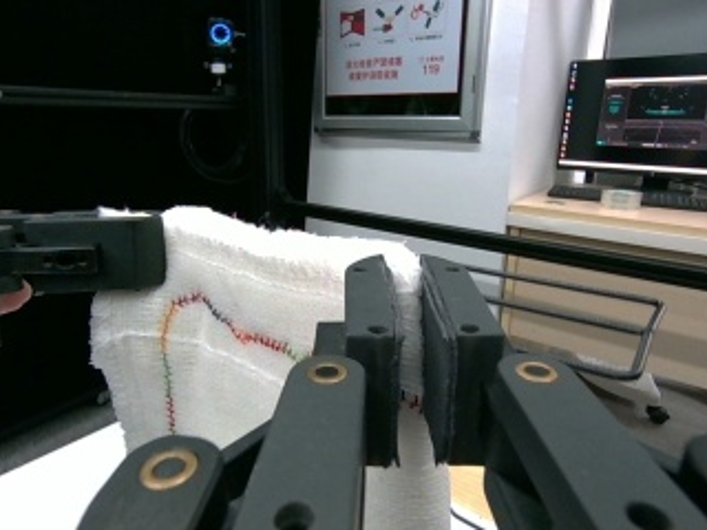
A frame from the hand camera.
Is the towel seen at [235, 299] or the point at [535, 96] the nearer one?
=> The towel seen at [235, 299].
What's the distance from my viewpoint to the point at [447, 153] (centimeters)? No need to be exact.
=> ~146 cm.
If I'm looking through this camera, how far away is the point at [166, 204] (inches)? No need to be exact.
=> ~58 in.
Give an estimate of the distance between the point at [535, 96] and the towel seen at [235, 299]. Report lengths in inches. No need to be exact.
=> ~57 in.
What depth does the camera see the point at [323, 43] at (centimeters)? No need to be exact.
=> ~163 cm.
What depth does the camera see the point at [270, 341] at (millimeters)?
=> ~153 mm.
